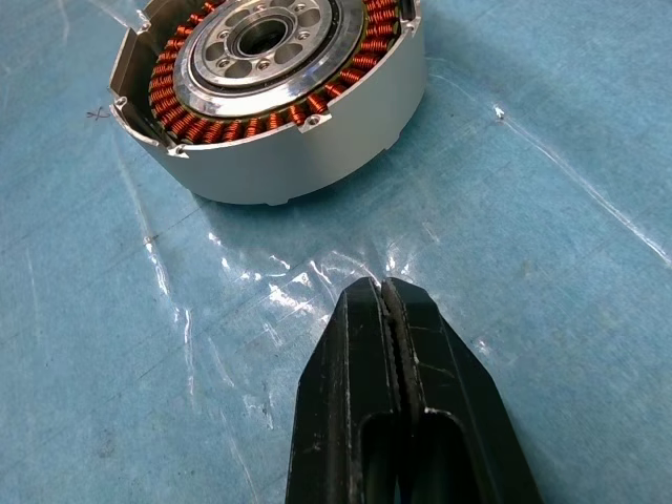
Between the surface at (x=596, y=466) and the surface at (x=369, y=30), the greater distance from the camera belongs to the surface at (x=369, y=30).
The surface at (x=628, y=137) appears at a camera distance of 106 millimetres.
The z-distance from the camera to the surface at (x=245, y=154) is 100 millimetres.
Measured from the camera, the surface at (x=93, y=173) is 153 millimetres away.
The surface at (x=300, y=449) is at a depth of 56 millimetres.
